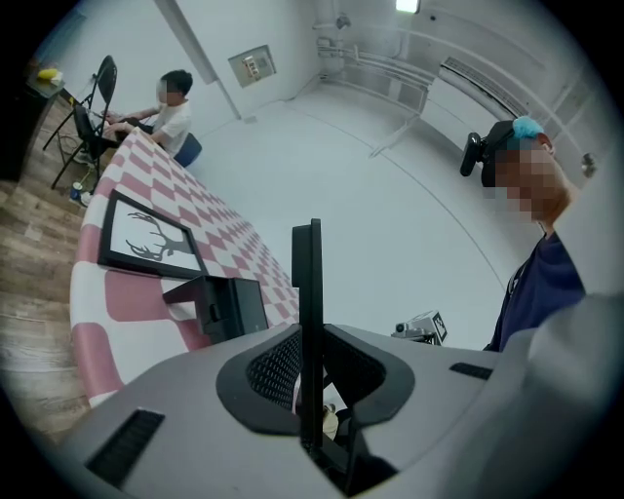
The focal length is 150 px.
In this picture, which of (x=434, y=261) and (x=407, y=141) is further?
(x=407, y=141)

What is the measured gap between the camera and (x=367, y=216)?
104.6 centimetres

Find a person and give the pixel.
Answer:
(169, 107)

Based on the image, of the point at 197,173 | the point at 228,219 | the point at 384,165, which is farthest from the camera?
the point at 197,173

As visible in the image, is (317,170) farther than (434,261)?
Yes

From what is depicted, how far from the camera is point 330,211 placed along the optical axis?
1098 millimetres

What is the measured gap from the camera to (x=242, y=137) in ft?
5.022

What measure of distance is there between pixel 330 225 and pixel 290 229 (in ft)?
0.995

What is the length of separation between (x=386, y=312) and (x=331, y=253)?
548 mm

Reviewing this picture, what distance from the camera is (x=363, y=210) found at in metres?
1.065

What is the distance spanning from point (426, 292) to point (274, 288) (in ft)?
3.282

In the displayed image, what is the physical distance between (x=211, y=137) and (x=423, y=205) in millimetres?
2601

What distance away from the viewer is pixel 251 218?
1.182 meters

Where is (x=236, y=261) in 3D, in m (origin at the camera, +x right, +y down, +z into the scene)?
(-0.251, 0.040, 0.462)

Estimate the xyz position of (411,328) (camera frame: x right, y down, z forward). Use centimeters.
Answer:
(19.9, 15.7, 23.8)

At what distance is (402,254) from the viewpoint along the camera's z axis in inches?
37.12

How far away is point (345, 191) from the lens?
1124mm

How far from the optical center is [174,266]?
0.188 metres
